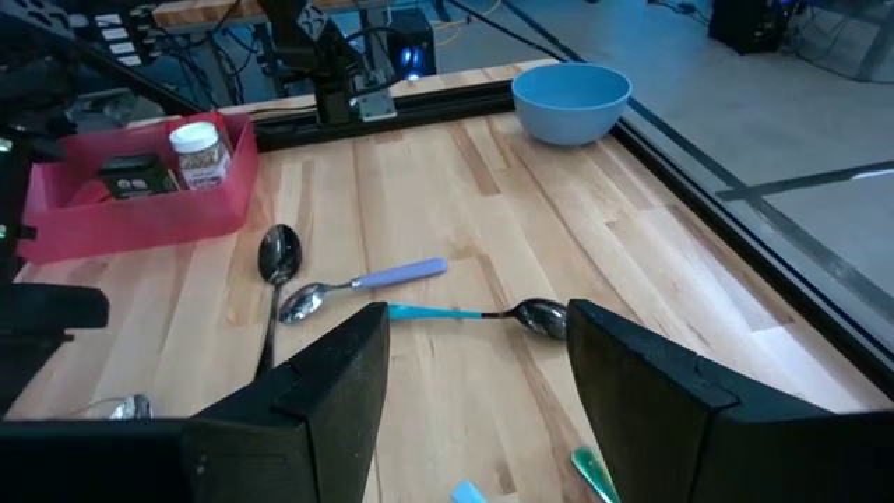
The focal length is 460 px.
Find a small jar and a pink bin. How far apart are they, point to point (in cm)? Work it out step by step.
Small jar: at (200, 146), depth ≈ 46.7 cm
Pink bin: at (113, 225), depth ≈ 47.6 cm
Difference across the image ≈ 12.7 cm
Depth difference = 47.6 - 46.7 = 0.9 cm
Total distance = √(difference across the image² + depth difference²) = √(12.7² + 0.9²) = 12.7 cm
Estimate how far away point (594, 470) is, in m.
0.29
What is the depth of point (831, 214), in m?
1.76
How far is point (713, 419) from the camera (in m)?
0.06
